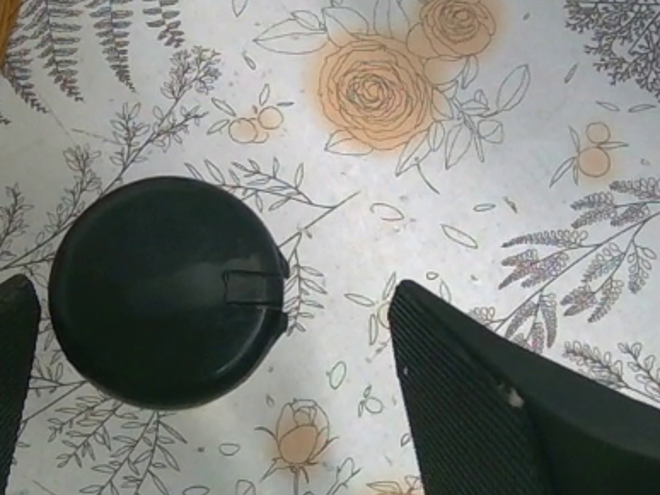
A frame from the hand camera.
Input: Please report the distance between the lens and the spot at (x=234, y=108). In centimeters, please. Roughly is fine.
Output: 24 centimeters
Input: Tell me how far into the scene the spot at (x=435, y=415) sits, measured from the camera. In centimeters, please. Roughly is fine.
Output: 13 centimeters
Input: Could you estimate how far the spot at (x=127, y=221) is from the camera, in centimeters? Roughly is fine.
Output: 12 centimeters
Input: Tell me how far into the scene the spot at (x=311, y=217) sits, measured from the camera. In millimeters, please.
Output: 240 millimeters
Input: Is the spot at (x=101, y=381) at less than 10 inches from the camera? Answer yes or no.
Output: yes
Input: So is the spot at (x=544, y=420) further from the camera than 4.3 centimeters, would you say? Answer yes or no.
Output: yes
